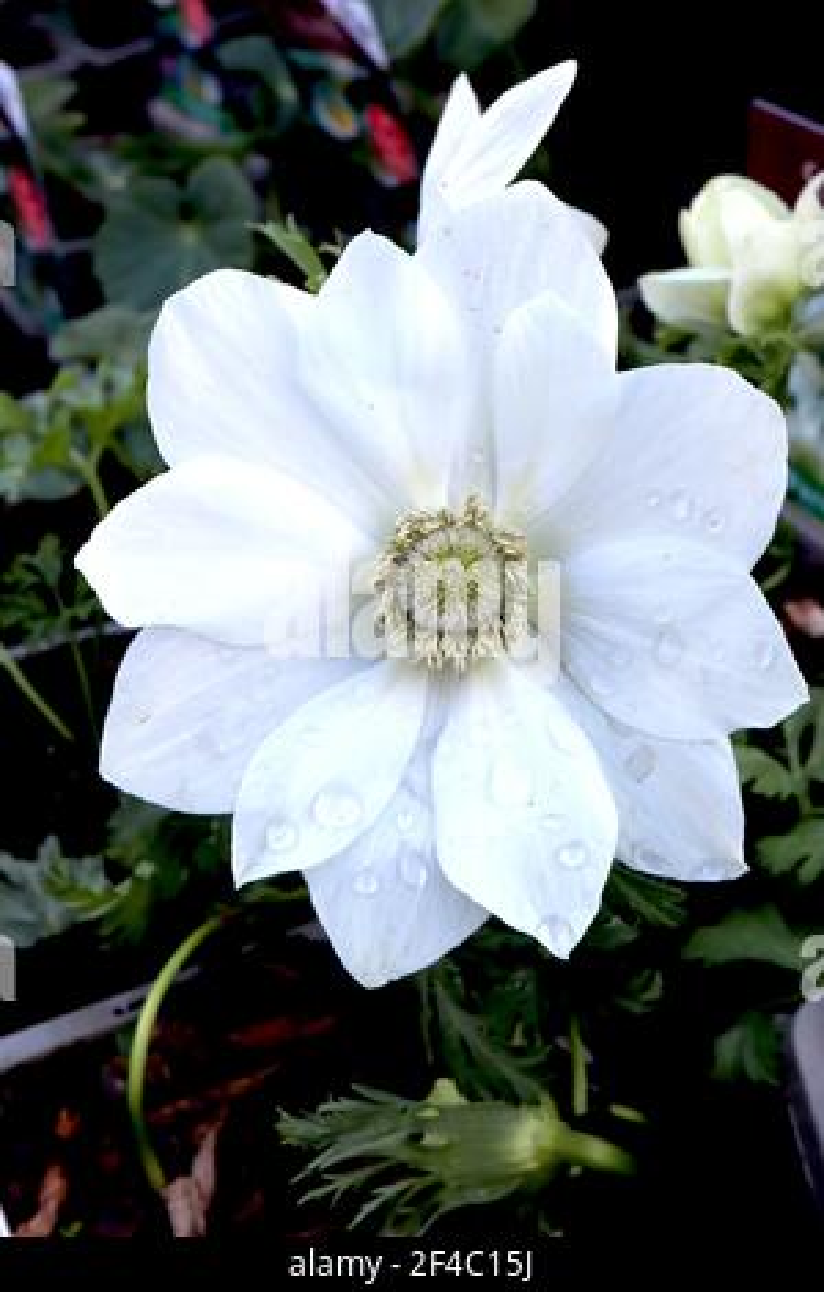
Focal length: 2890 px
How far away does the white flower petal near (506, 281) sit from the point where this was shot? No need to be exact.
I'd say 0.28 meters.
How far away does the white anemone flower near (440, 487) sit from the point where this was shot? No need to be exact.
I'd say 0.29 meters.
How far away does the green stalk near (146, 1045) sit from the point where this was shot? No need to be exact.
I'd say 0.35 meters.
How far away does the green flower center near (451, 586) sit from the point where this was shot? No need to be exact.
I'd say 0.29 meters.
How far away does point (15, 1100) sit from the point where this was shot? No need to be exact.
I'd say 0.37 meters.
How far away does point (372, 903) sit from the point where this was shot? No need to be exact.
I'd say 0.28 meters.
